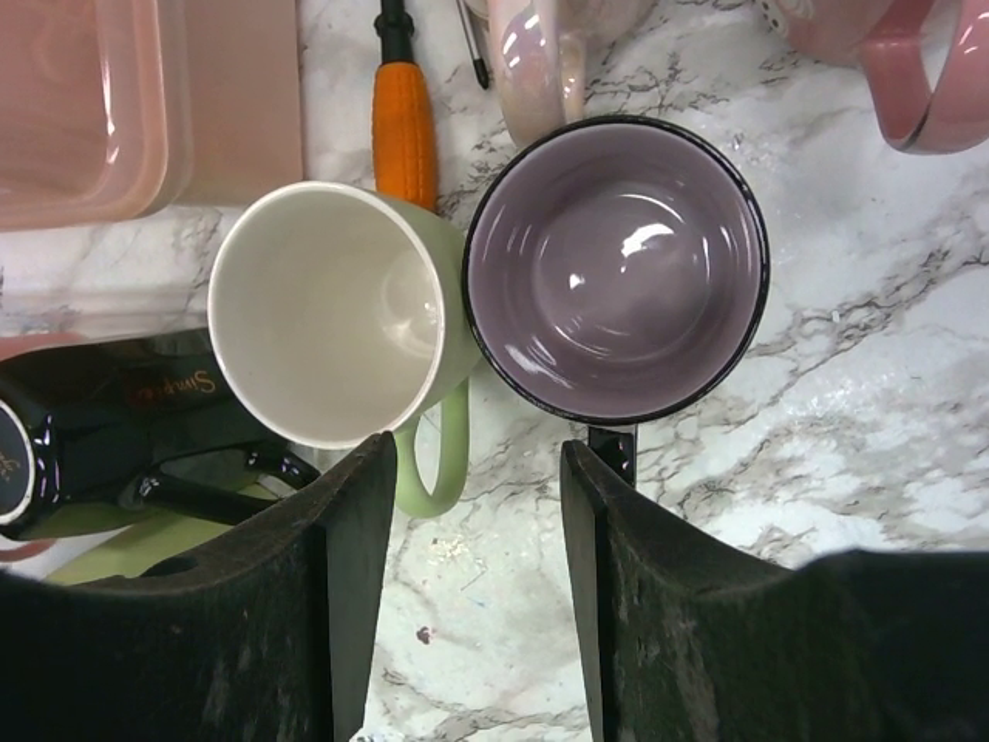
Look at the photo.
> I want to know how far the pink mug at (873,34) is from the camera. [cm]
19.1 cm
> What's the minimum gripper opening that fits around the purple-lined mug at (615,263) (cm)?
8.7 cm
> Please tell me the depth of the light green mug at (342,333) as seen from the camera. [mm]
242 mm
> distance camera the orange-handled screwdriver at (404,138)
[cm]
24.8 cm
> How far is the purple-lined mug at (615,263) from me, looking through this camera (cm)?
25.1 cm
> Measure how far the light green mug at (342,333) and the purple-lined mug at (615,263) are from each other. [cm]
11.5 cm
